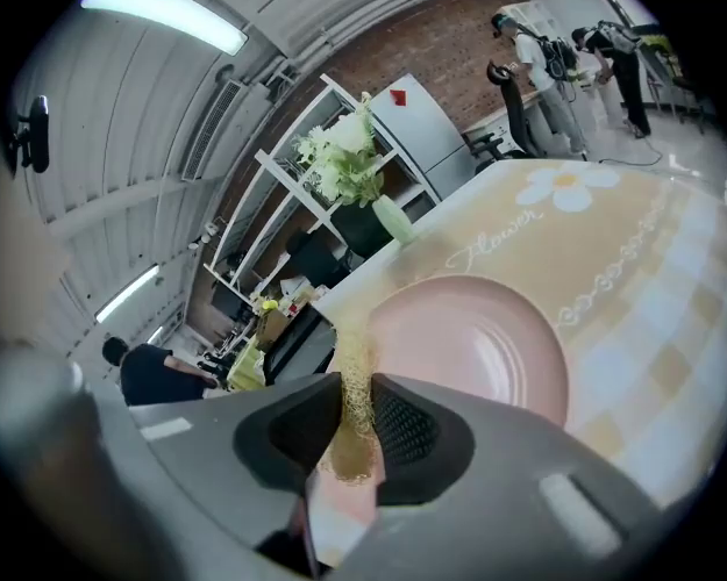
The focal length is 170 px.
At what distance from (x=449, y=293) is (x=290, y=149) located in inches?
88.14

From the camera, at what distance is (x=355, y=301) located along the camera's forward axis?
403mm

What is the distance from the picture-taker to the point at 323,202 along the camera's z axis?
1.898 m

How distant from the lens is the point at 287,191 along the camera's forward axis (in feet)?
6.784

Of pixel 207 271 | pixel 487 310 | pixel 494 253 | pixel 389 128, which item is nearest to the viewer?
pixel 487 310

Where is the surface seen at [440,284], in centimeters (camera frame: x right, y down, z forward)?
(9.3, -0.8, 20.3)

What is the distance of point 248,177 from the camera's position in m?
1.977

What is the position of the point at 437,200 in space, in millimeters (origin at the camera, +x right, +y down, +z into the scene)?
(723, -866, 1515)

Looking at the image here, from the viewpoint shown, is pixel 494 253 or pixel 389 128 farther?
pixel 389 128

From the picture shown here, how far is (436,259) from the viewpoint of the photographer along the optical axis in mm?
289

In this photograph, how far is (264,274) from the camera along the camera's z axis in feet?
9.419

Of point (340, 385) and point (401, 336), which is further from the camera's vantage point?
point (401, 336)

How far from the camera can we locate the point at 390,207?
362 millimetres

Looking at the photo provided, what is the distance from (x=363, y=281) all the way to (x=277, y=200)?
7.920ft

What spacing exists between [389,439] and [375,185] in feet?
1.275

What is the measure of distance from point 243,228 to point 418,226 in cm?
279.7

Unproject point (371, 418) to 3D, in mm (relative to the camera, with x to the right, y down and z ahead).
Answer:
(6, 83, 99)

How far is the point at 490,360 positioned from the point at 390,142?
1765 millimetres

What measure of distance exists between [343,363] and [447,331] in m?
0.123

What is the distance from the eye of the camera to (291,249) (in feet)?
5.619

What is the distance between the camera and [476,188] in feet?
1.124

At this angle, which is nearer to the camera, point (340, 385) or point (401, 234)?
point (340, 385)

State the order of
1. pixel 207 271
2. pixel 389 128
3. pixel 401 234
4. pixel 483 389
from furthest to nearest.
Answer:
pixel 207 271, pixel 389 128, pixel 401 234, pixel 483 389
